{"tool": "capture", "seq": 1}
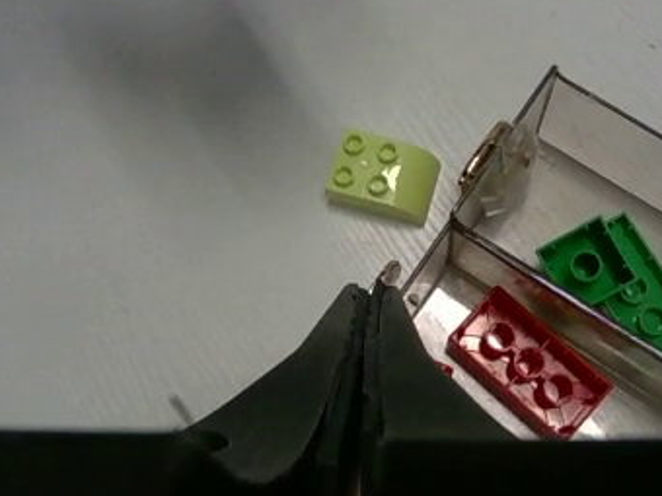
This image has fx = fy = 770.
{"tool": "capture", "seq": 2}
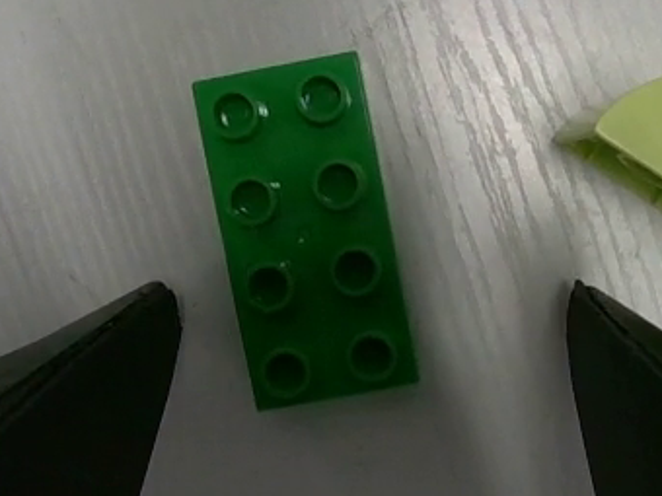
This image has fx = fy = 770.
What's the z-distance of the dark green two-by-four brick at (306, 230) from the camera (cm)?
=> 14.0 centimetres
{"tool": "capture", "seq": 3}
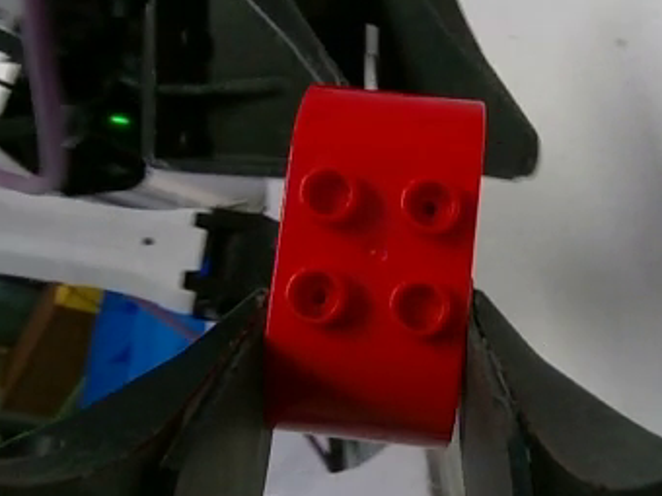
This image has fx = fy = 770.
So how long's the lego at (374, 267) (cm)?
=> 5.8 centimetres
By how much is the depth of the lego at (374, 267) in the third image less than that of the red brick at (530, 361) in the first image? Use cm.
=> 20.2 centimetres
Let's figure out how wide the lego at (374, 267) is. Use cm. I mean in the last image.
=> 3.2 centimetres
